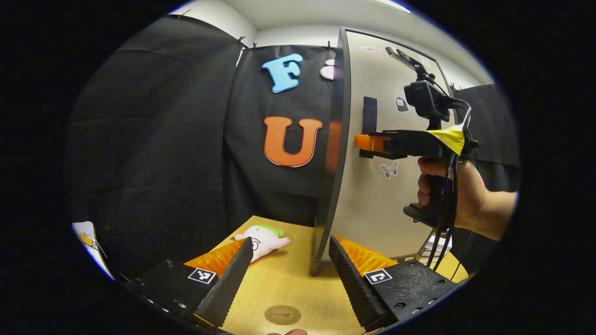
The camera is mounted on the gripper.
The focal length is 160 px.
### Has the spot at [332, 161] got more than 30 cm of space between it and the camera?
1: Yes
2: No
1

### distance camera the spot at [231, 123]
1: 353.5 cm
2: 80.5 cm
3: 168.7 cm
2

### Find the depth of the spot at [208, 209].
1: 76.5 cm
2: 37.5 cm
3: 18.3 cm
1

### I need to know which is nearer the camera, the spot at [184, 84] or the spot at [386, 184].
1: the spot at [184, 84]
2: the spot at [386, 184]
2

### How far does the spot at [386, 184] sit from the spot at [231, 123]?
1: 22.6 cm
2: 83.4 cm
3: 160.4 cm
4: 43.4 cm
2

